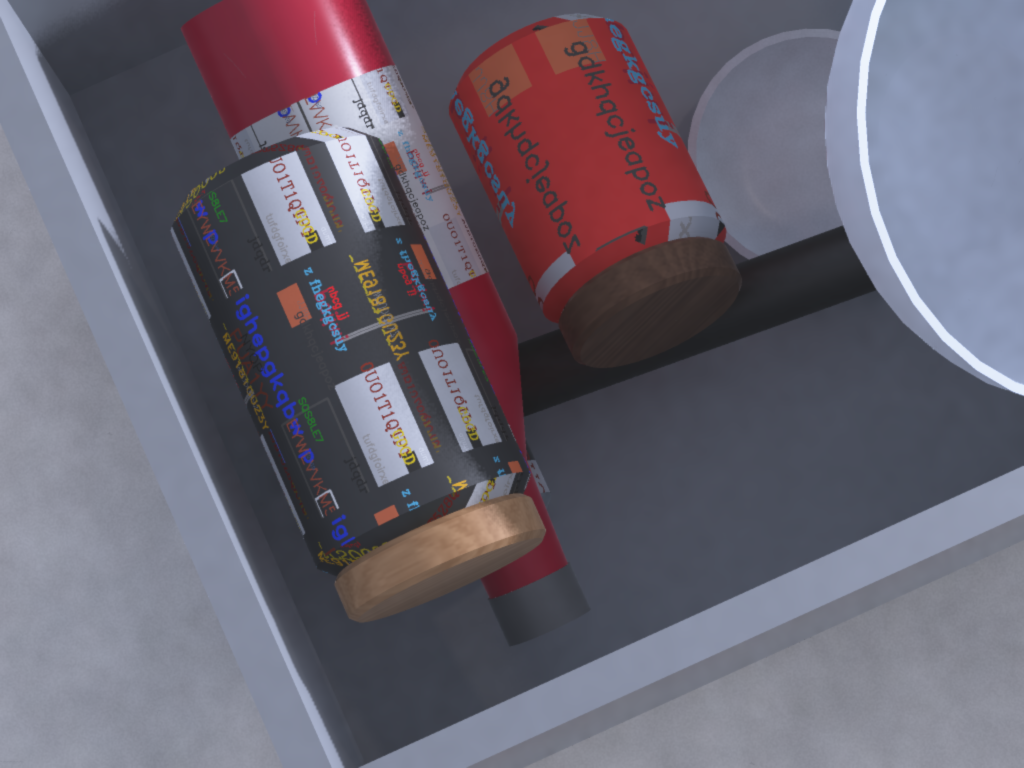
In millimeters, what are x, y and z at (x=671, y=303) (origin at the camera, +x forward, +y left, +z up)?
(1120, -52, 26)

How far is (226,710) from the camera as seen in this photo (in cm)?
121.2

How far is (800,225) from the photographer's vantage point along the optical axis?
1226 mm

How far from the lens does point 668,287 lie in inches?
43.53

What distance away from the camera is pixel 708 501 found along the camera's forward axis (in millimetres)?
1217

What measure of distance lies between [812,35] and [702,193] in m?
0.117

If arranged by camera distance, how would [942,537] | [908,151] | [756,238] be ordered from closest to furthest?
[942,537], [908,151], [756,238]

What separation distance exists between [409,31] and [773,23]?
0.131 m

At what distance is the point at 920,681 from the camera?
1.209m

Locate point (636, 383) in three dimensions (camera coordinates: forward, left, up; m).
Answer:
(1.223, -0.044, 0.000)

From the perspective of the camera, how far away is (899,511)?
47.83 inches

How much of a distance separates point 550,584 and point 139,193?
0.740ft

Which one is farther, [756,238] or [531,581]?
[756,238]

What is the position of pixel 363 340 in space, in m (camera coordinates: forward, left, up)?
(1.033, 0.045, 0.013)

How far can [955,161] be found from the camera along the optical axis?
110.3cm

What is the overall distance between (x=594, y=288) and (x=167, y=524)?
0.203 meters

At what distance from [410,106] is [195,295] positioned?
14.0cm

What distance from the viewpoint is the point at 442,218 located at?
1122mm

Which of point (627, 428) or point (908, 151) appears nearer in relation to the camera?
point (908, 151)

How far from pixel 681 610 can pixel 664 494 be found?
0.042 metres

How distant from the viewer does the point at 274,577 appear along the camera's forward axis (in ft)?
3.787

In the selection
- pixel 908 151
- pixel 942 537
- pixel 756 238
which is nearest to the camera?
pixel 942 537

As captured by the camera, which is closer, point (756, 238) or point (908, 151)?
point (908, 151)
